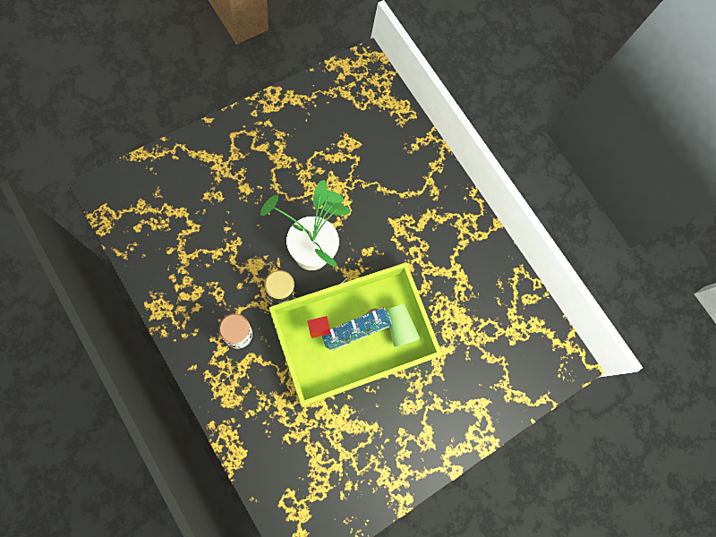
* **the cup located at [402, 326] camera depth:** 1.47 meters
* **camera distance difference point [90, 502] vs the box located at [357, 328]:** 0.46 meters
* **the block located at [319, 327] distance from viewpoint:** 1.43 meters
